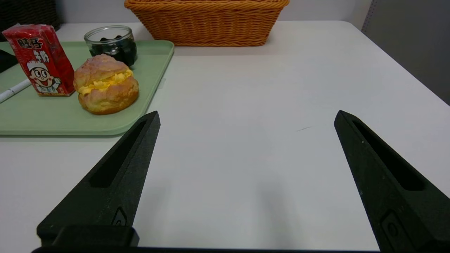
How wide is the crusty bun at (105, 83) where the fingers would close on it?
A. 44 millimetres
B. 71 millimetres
B
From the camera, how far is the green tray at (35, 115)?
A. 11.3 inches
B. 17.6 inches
A
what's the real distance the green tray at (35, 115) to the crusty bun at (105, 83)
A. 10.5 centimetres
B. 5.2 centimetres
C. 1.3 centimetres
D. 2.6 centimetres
A
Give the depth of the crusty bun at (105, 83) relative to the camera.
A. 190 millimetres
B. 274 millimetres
B
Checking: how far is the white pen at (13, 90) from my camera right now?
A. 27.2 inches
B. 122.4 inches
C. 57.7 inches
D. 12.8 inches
D
